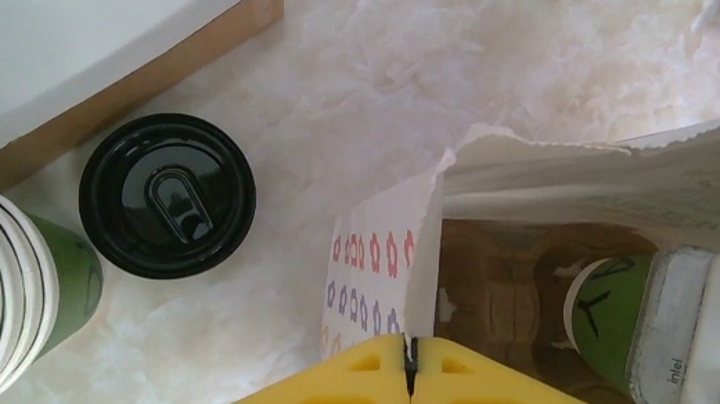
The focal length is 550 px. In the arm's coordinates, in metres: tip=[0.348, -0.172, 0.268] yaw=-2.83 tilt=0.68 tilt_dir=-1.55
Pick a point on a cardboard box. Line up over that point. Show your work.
Cardboard box: at (24, 155)
Going straight down, the gripper lands at: (317, 297)
Offset right in the image ≈ -0.158 m
Offset up in the image ≈ 0.074 m
Image right, in the arm's axes = (cos(yaw), sin(yaw)) = (cos(-2.83), sin(-2.83)) = (-0.952, -0.307)
Image up, in the arm's axes = (-sin(yaw), cos(yaw)) = (0.307, -0.952)
Move = offset right × image right + offset up × image up = -0.158 × (-0.952, -0.307) + 0.074 × (0.307, -0.952) = (0.173, -0.022) m
New position = tip + move = (0.348, -0.172) + (0.173, -0.022) = (0.521, -0.194) m
Length of the move = √(0.173² + (-0.022)²) = 0.174 m
Already lined up (within 0.02 m)? 0.174 ≥ 0.02, so no
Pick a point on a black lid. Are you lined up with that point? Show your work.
Black lid: at (169, 190)
Going straight down, the gripper lands at: (317, 297)
Offset right in the image ≈ -0.088 m
Offset up in the image ≈ 0.061 m
Image right, in the arm's axes = (cos(yaw), sin(yaw)) = (cos(-2.83), sin(-2.83)) = (-0.952, -0.307)
Image up, in the arm's axes = (-sin(yaw), cos(yaw)) = (0.307, -0.952)
Move = offset right × image right + offset up × image up = -0.088 × (-0.952, -0.307) + 0.061 × (0.307, -0.952) = (0.103, -0.031) m
New position = tip + move = (0.348, -0.172) + (0.103, -0.031) = (0.451, -0.203) m
Length of the move = √(0.103² + (-0.031)²) = 0.108 m
Lined up (within 0.02 m)? 0.108 ≥ 0.02, so no
